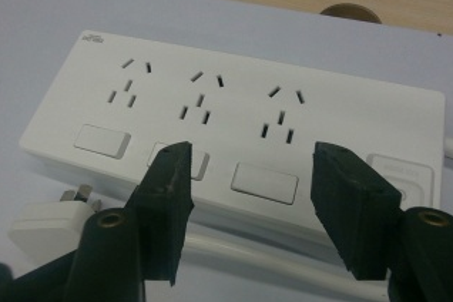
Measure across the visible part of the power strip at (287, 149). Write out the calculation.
Actual size ≈ 21.0 cm
Opposite edges: (40, 105), (441, 177)
Size in pixels = √((441 − 40)² + (177 − 105)²) = 407 px
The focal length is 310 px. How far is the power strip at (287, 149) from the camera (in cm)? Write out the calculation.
Distance from the camera = focal length × actual size / size in pixels = 310 × 21.0 / 407 = 16.0 cm
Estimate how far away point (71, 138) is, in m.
0.166
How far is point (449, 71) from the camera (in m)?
0.184
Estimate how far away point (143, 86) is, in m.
0.174
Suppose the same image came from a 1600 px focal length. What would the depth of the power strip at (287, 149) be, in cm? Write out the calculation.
Distance from the camera = focal length × actual size / size in pixels = 1600 × 21.0 / 407 = 82.6 cm
